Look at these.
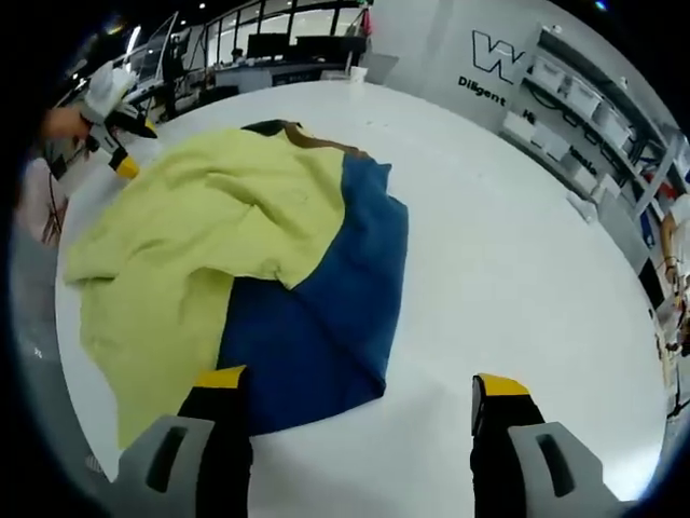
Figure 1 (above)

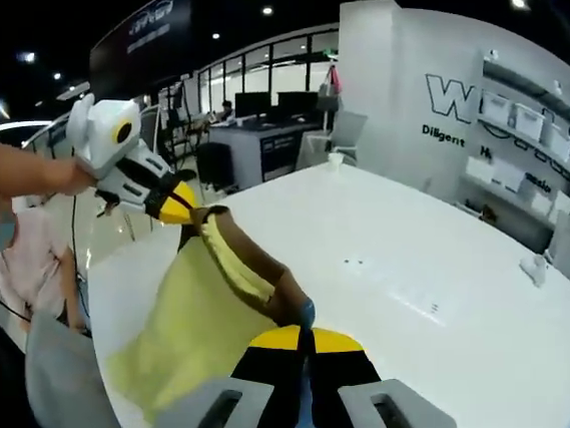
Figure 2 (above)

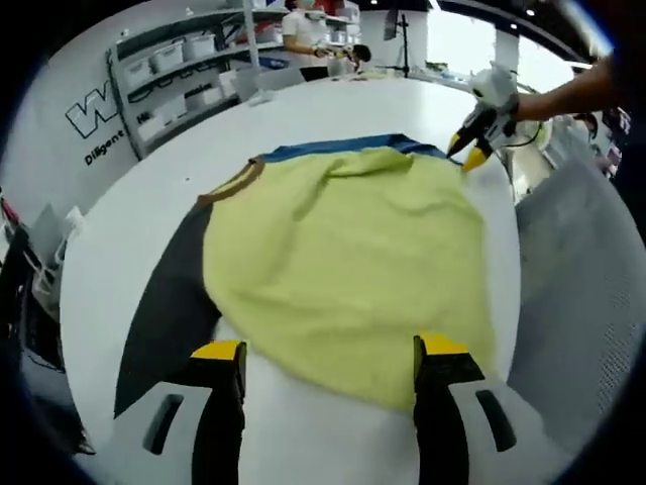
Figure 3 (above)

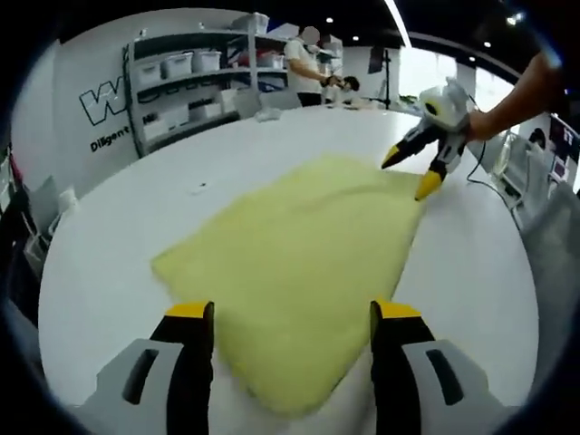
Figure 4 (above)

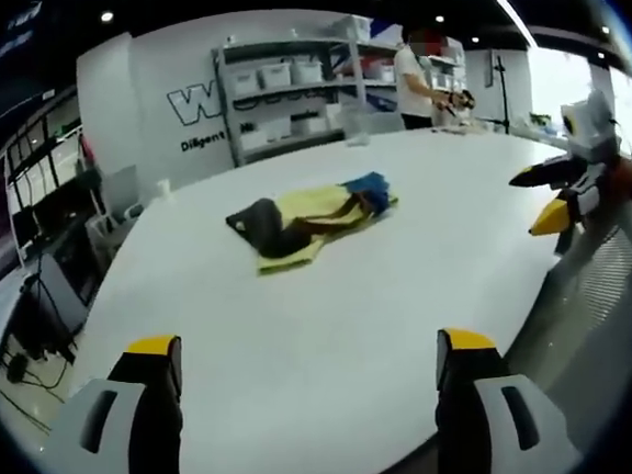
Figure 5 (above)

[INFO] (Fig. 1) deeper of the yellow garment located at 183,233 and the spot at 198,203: The spot at 198,203
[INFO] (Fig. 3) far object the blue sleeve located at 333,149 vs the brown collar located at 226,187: The blue sleeve
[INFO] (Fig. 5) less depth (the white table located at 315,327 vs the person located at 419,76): The white table
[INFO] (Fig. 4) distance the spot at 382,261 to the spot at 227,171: 325 millimeters
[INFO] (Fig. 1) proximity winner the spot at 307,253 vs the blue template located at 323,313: The blue template located at 323,313
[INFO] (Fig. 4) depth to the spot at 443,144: 216 millimeters
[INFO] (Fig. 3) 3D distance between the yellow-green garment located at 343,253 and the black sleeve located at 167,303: 210 millimeters
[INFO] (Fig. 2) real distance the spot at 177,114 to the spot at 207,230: 3196 millimeters
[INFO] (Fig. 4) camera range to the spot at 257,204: 251 millimeters
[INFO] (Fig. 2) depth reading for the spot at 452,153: 1749 millimeters
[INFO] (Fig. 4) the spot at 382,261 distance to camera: 164 millimeters
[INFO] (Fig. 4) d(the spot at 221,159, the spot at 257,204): 250 millimeters
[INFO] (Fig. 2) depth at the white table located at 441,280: 383 millimeters
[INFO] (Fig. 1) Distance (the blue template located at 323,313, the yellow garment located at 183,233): 148 millimeters
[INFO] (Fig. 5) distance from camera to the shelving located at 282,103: 2574 millimeters
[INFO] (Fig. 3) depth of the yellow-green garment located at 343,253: 220 millimeters
